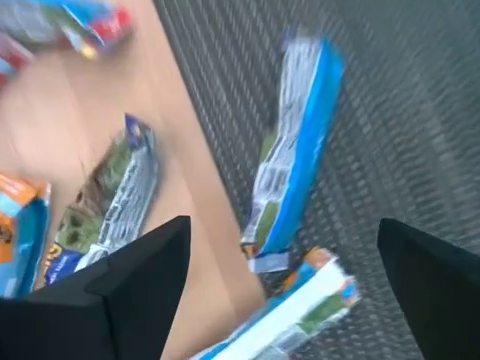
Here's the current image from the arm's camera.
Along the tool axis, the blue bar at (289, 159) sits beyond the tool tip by 6.4 centimetres.
